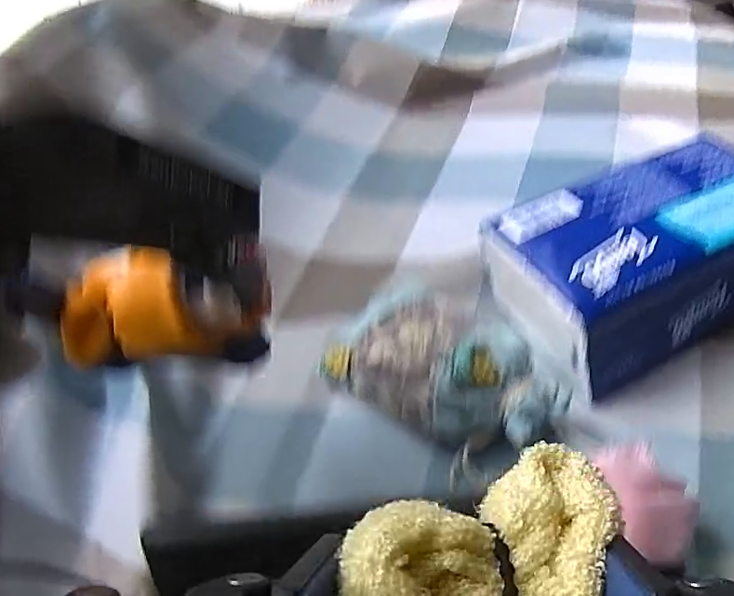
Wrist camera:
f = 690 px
**So how far is pixel (426, 227) from pixel (344, 191) (millimetres)? Tell me briefly.**
My estimate is 84 mm.

**Checking: how far is pixel (727, 451) from pixel (710, 519) (millimetres)? Tell me briefly.**
~38 mm

**From the camera, how far is pixel (405, 328) (millimetres)? Tell me briefly.**
It's about 352 mm away.

